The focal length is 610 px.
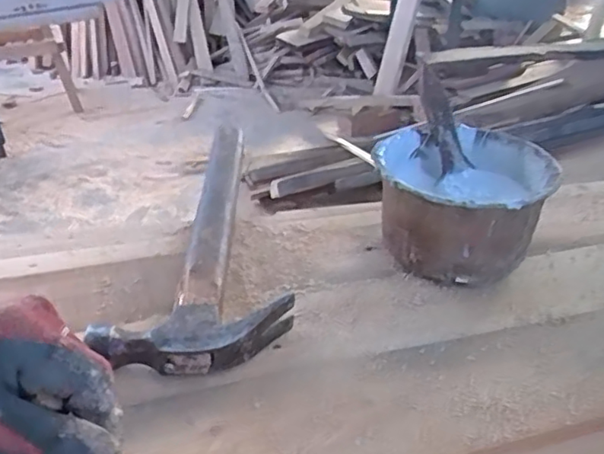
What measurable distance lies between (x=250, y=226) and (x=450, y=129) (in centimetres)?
19.1

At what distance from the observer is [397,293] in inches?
18.21

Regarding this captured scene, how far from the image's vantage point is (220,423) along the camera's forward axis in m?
0.345

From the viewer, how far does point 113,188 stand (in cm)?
262.6

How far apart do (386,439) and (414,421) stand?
0.023m

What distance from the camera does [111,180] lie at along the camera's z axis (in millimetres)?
2670

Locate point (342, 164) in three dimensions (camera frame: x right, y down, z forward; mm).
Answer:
(158, -244, 2374)

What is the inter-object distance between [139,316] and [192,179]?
2270 millimetres

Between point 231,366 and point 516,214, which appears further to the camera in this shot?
point 516,214

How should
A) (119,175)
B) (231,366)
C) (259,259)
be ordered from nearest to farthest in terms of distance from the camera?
1. (231,366)
2. (259,259)
3. (119,175)

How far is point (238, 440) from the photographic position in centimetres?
33.7

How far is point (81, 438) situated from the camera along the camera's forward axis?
276mm

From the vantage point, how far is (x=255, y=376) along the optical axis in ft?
1.248

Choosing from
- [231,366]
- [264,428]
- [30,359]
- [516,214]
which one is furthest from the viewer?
[516,214]

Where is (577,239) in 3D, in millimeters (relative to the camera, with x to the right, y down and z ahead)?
(247, 11, 547)

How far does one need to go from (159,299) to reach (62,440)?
17.2 cm

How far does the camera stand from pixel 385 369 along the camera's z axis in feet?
1.284

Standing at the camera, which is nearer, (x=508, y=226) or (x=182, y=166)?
(x=508, y=226)

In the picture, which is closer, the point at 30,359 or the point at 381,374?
the point at 30,359

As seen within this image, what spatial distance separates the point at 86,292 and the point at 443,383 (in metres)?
0.261

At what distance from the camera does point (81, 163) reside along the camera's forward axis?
2761 mm

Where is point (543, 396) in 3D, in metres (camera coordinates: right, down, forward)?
(0.150, 0.105, 0.379)

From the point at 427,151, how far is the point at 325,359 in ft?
0.724
